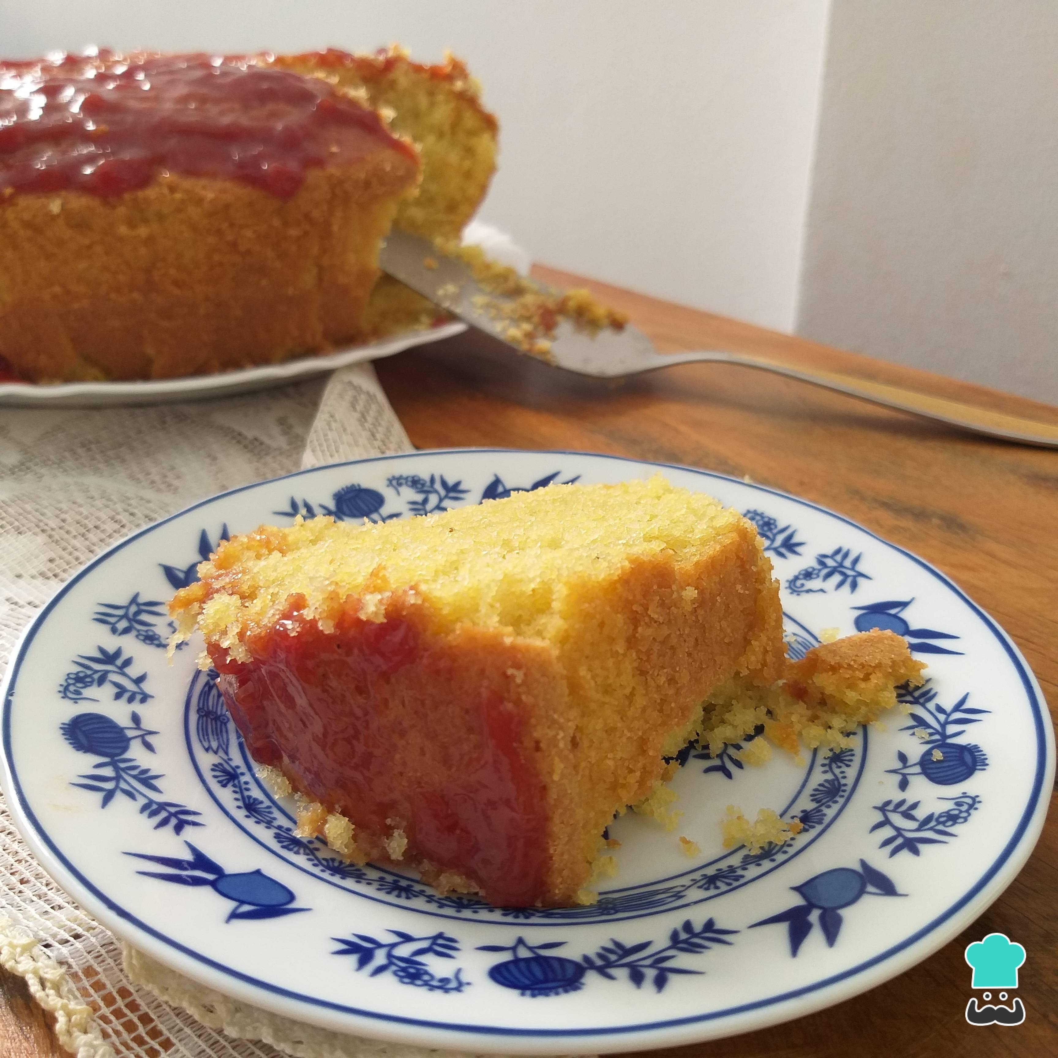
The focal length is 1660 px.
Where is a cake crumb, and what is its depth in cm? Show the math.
Position in the image: (754, 830)
Edge pixels: (721, 828), (802, 826)
Size in pixels = sqrt((802 - 721)^2 + (828 - 826)^2) = 81 px
Real size: about 1.4 cm
Depth = focal length * real size / size in pixels = 1660 * 1.4 / 81 = 28.7 cm
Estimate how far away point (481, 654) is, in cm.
26.7
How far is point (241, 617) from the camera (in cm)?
30.1
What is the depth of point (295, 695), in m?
0.287
